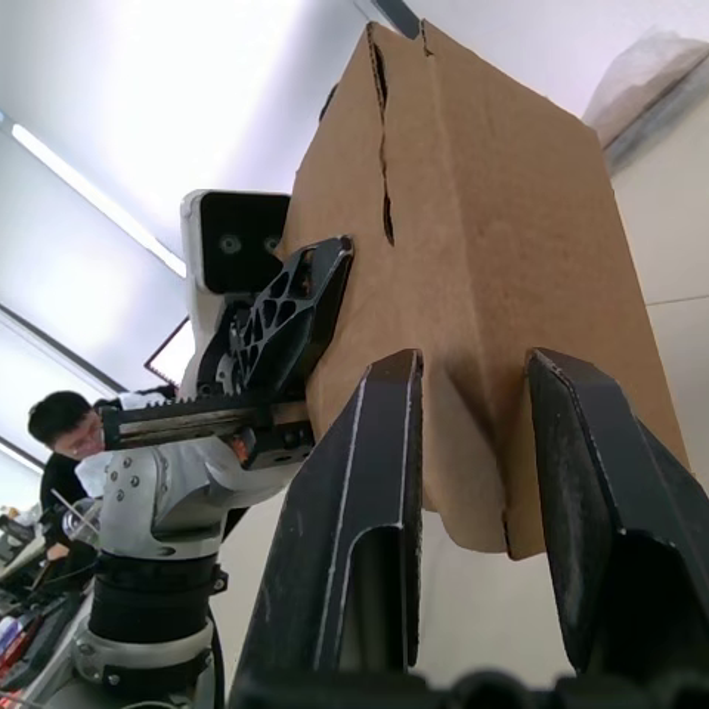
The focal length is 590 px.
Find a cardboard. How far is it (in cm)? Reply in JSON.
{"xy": [470, 191], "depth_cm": 10.9}
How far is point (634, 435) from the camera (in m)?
0.068
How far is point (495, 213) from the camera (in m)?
0.113
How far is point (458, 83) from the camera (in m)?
0.118
